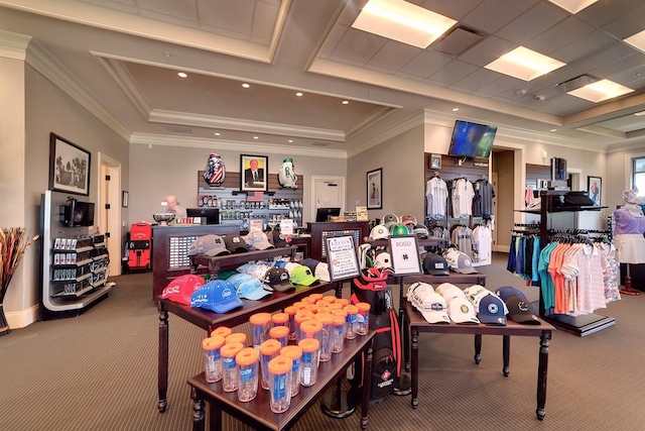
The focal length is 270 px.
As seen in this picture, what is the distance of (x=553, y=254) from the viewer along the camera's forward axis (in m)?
2.76

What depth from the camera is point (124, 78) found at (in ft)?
13.0

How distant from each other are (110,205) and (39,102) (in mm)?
2710

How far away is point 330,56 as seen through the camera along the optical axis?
3.62m

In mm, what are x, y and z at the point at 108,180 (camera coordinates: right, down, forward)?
(-4307, -709, 5469)

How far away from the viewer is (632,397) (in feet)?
6.23

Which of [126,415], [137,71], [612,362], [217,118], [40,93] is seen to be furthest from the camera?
[217,118]

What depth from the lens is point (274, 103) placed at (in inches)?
201

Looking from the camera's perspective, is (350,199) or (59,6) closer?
(59,6)

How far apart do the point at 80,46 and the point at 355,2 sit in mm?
3109

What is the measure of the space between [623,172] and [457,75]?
7194 millimetres

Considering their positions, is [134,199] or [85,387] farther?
[134,199]

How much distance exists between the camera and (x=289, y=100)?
4.98m

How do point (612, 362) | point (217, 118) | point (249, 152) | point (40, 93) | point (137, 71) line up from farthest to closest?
point (249, 152)
point (217, 118)
point (137, 71)
point (40, 93)
point (612, 362)

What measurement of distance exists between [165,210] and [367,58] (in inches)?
183

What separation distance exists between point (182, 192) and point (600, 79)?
27.2 ft

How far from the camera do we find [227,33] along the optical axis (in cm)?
314

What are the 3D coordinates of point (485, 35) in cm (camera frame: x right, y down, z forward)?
(194, -214, 325)

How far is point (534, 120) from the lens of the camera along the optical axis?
5.79 m

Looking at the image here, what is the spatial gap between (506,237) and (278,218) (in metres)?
6.39

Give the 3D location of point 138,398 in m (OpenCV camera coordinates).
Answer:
(-1.27, 1.26, 1.87)

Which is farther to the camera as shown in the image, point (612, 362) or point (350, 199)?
point (350, 199)

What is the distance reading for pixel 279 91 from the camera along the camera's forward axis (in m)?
4.60
